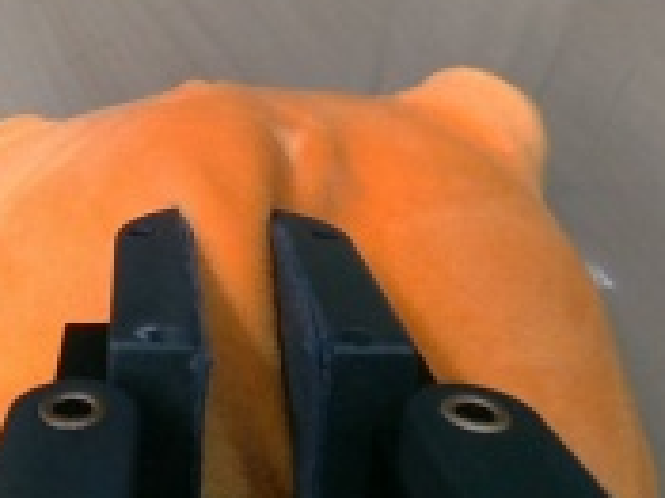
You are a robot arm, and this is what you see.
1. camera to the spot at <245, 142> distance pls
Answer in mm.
I'd say 107 millimetres.
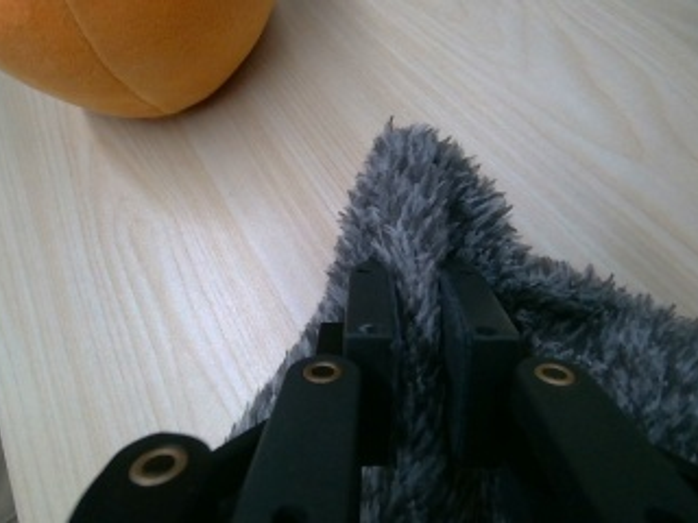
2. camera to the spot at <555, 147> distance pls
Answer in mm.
I'd say 169 millimetres.
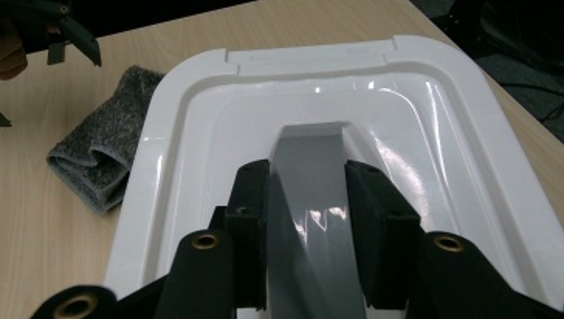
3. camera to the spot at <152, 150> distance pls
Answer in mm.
I'd say 146 millimetres.
